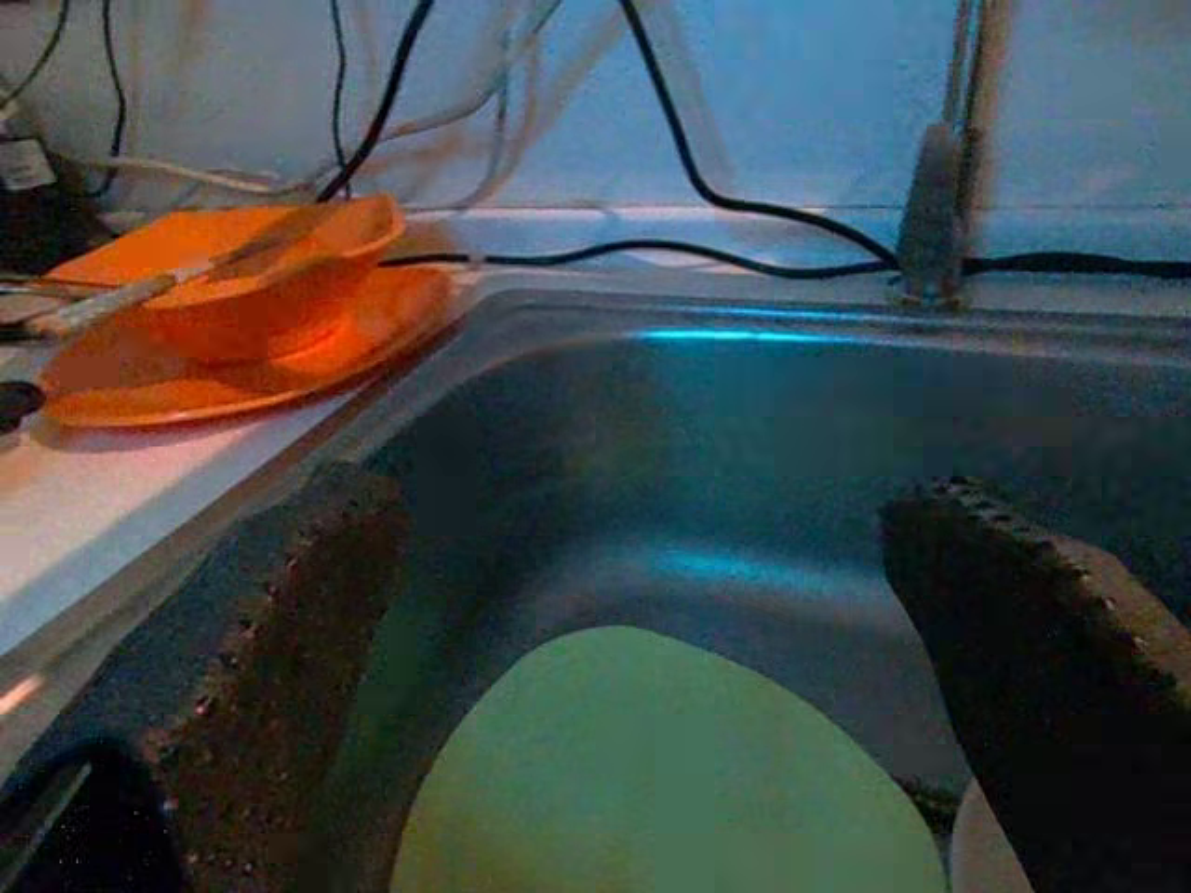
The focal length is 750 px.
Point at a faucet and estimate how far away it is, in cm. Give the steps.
Pixel: (933, 240)
Edges: (919, 148), (977, 156)
Size in pixels = sqrt((977 - 919)^2 + (156 - 148)^2) = 59 px
True size: about 2.9 cm
Depth = focal length * true size / size in pixels = 750 * 2.9 / 59 = 36.9 cm
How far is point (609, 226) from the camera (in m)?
0.487
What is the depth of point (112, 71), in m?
0.562
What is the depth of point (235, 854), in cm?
6.0
